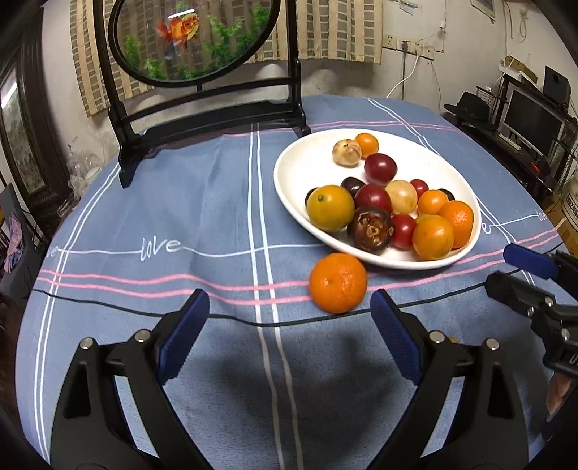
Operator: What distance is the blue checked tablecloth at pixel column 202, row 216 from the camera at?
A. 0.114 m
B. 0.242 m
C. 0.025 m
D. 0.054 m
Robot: B. 0.242 m
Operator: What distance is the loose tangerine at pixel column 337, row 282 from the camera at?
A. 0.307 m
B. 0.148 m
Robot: B. 0.148 m
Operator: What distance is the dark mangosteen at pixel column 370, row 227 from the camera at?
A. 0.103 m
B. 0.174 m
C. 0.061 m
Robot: B. 0.174 m
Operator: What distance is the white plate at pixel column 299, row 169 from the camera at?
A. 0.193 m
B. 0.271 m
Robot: B. 0.271 m
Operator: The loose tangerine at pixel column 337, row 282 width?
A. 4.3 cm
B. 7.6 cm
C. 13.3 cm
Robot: A. 4.3 cm
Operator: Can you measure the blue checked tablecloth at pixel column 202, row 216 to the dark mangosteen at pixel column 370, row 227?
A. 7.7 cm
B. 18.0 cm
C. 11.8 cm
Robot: B. 18.0 cm
